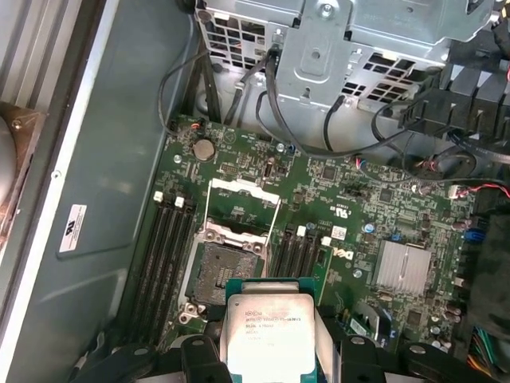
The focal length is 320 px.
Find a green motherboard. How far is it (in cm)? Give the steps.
Location: (378, 243)
Edge pixels: (142, 224), (450, 300)
Span in pixels = sqrt((450 - 142)^2 + (300 - 224)^2) = 317 px
Physical span: about 30.2 cm
Depth = focal length * physical span / span in pixels = 320 * 30.2 / 317 = 30.5 cm
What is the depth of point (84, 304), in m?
0.241
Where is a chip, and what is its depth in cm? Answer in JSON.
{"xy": [330, 171], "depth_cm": 30.6}
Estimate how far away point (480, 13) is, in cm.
18.2
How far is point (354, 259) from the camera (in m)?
0.300
